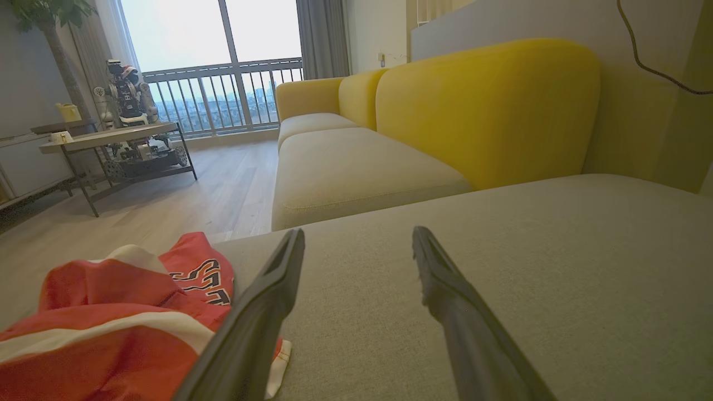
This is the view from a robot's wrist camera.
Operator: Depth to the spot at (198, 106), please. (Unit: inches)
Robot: 140.7 inches.
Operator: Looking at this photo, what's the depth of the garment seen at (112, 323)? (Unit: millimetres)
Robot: 179 millimetres.
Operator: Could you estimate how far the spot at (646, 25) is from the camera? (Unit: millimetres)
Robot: 575 millimetres.
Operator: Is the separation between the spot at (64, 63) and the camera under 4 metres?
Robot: Yes.
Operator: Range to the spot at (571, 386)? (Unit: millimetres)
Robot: 208 millimetres.
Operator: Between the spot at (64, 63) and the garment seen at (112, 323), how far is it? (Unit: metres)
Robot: 3.688 metres.
